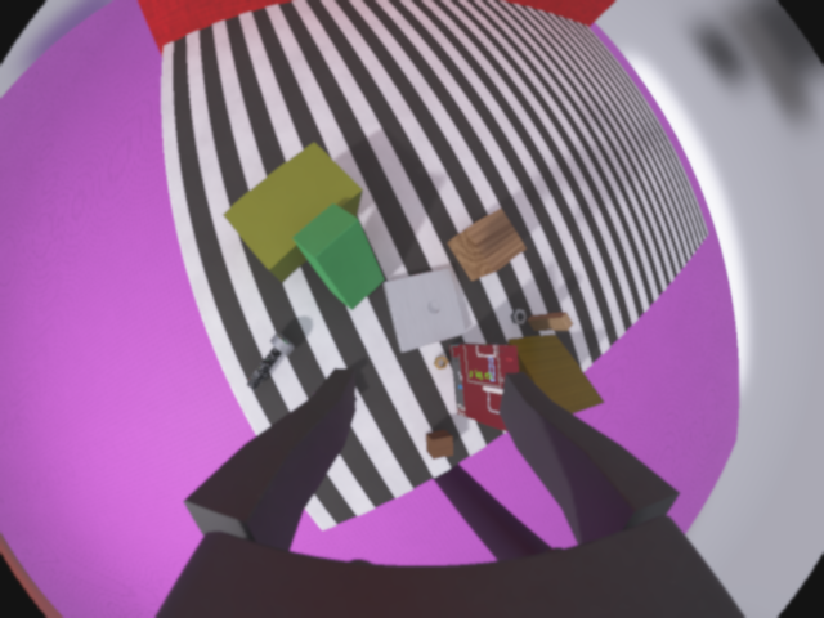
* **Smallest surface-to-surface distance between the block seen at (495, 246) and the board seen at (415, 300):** 1.8 centimetres
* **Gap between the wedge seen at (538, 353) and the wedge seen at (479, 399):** 5.1 centimetres
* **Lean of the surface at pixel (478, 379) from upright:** 10 degrees
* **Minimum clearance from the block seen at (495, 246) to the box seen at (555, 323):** 7.8 centimetres
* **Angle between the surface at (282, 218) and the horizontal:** 0 degrees
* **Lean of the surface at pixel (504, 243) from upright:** 90 degrees
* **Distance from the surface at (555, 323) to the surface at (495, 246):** 10.8 centimetres
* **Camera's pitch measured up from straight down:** 15 degrees
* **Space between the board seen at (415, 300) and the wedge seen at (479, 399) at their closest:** 0.8 centimetres
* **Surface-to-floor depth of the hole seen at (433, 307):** 0.5 centimetres
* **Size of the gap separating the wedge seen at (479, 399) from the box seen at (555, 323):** 8.8 centimetres
